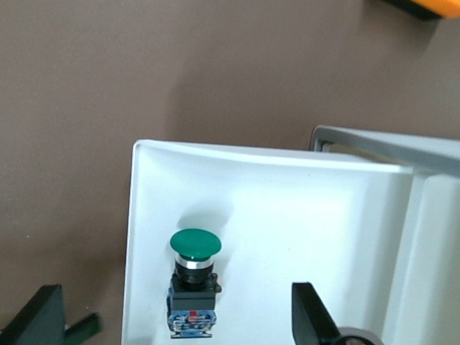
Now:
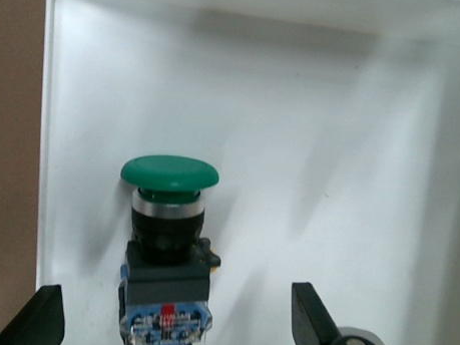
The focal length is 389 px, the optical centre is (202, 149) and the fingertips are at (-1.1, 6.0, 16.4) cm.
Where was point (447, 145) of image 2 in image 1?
[368, 221]
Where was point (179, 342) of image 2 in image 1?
[199, 330]
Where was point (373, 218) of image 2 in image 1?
[320, 262]
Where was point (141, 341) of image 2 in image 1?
[179, 328]
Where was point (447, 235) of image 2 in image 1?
[368, 273]
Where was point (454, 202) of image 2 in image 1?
[374, 253]
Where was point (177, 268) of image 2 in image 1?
[198, 293]
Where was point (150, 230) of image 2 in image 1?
[185, 273]
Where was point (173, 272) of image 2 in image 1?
[196, 294]
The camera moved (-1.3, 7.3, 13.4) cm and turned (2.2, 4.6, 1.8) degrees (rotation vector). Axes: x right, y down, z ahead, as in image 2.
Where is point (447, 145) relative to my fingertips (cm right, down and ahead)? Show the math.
In image 1: (368, 221)
Lens distortion: small
Corrected for the turn = (368, 221) rotated by (-2.2, -4.6, -1.8) degrees = (336, 229)
Disparity in x = 336 − 447 = -111 px
Pixels from centre = 336 − 202 = 134 px
Depth = (focal length × move right − pixels from centre × move ahead) ÷ disparity = (389 × (-1.3) − 134 × 13.4) ÷ (-111) = (-505.7 − 1795.6) ÷ (-111) = -2301.3 ÷ (-111) = 20.7 cm
Right of the camera = (x − centre x) × depth ÷ focal length = (447 − 202) × 20.7 ÷ 389 = 13.0 cm
Down from the camera = (y − centre y) × depth ÷ focal length = (145 − 149) × 20.7 ÷ 389 = -0.2 cm
Offset = (right, down, depth) − fingertips = (13.0, -0.2, 20.7) − (-1.1, 6.0, 16.4) = (14.1, -6.2, 4.3) cm
If I closed now, would that point be between the fingertips? no
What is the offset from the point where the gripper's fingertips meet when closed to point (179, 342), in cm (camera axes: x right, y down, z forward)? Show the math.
In image 1: (199, 330)
Lens distortion: small
Corrected for the turn = (199, 330) rotated by (-2.2, -4.6, -1.8) degrees = (173, 350)
Disparity in y = 350 − 342 = 8 px, too small to triangulate
Depth ≈ 15.5 cm
Right of the camera = (x − centre x) × depth ÷ focal length = (179 − 202) × 15.5 ÷ 389 = -0.9 cm
Down from the camera = (y − centre y) × depth ÷ focal length = (342 − 149) × 15.5 ÷ 389 = 7.7 cm
Offset = (right, down, depth) − fingertips = (-0.9, 7.7, 15.5) − (-1.1, 6.0, 16.4) = (0.2, 1.7, -0.9) cm
If I closed now, would that point be between the fingertips? maybe
